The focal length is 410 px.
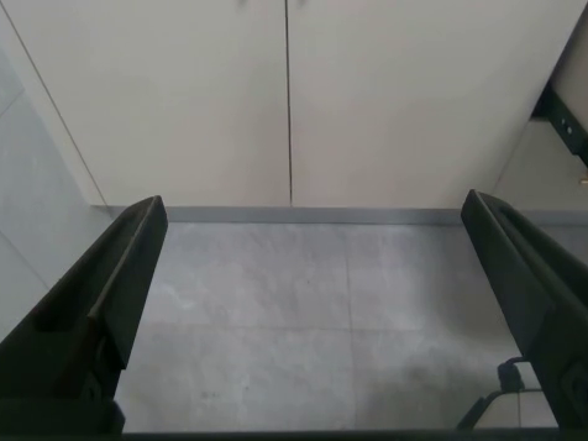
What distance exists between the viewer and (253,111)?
69.9 cm

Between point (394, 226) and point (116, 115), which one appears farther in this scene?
point (394, 226)

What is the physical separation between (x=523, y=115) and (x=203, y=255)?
0.715 m

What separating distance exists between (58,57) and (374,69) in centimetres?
50.7

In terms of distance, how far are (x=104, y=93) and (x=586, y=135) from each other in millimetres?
761

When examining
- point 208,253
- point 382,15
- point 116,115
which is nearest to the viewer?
point 382,15

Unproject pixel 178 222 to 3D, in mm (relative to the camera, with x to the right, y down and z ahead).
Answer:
(-292, 6, 1005)

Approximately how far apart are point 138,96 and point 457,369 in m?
0.772

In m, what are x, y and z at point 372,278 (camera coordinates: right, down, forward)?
(0.176, 0.130, 0.895)

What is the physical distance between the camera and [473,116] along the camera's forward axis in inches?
27.44

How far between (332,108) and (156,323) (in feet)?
1.832

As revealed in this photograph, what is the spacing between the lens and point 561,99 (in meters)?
0.636

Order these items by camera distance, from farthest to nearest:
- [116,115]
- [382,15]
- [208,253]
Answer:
[208,253]
[116,115]
[382,15]

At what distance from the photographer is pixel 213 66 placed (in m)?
0.635

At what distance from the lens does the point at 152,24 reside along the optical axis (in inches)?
23.05

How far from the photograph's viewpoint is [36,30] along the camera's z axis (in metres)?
0.593

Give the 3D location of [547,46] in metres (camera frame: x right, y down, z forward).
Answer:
(0.383, -0.263, 0.600)

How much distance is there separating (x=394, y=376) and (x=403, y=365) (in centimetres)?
2.9

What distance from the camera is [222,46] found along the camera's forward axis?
61.1 centimetres

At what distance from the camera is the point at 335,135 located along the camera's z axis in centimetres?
73.4

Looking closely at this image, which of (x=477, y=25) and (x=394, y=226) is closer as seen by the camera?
(x=477, y=25)

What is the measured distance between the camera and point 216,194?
2.814 ft

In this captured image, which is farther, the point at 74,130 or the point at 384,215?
the point at 384,215
